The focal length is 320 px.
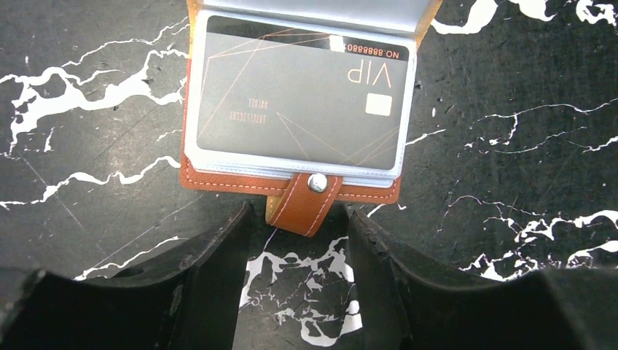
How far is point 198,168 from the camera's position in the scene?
5.20 inches

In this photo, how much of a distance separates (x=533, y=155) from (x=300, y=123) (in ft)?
0.416

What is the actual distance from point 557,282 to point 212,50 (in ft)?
0.418

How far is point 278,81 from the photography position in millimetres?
128

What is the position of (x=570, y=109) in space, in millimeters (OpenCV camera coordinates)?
(139, -36, 162)

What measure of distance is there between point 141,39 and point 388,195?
134 millimetres

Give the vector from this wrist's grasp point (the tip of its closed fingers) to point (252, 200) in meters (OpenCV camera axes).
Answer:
(-0.022, -0.007, 0.003)

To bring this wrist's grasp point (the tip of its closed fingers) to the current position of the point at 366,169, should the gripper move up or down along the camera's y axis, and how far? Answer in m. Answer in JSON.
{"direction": "up", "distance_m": 0.021}

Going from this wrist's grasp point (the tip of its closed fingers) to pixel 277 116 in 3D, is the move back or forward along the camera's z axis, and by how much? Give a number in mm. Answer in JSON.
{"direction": "back", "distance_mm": 20}

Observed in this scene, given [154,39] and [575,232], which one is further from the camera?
[575,232]

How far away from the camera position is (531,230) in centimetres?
16.9

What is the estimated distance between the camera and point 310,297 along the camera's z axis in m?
0.161

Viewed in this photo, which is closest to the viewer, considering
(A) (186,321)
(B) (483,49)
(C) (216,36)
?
(A) (186,321)

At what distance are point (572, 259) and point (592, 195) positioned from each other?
37 mm

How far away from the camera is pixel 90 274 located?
149 millimetres

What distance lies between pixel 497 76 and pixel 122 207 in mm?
193

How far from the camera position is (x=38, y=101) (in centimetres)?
13.7

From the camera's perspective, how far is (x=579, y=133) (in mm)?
164

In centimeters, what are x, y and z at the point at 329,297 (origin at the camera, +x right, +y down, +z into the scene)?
(1.3, 6.1, 16.2)

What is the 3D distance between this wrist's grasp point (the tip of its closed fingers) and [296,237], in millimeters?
14

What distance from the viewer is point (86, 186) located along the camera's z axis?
144 millimetres

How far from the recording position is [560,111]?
0.531 feet

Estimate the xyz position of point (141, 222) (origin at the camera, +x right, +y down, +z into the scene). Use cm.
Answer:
(-7.6, 2.1, 14.8)

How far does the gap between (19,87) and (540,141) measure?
0.250 m

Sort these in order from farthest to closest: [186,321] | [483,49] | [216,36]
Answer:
[483,49] > [216,36] > [186,321]
